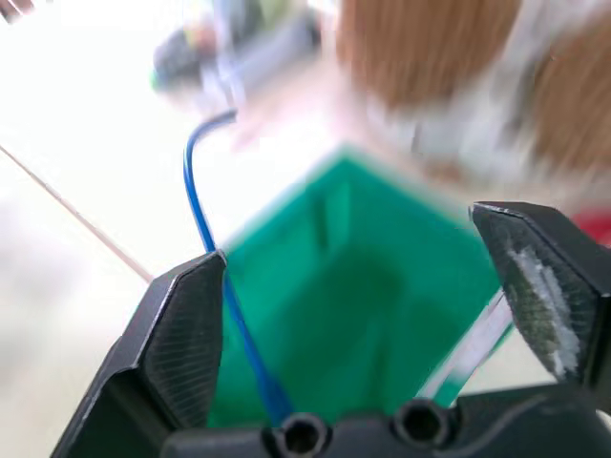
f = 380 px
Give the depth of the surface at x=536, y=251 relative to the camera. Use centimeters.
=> 7.4 centimeters.
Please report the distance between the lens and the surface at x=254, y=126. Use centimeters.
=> 31.7 centimeters.
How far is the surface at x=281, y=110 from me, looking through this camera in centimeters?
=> 32.6 centimeters.
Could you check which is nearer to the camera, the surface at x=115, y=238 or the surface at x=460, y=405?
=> The surface at x=460, y=405.
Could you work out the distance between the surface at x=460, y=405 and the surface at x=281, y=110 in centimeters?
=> 30.3 centimeters.
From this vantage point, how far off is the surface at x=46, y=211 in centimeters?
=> 31.3 centimeters.
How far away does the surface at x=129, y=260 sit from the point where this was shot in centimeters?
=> 28.6 centimeters.
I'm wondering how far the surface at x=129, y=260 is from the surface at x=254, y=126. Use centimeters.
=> 14.7 centimeters.
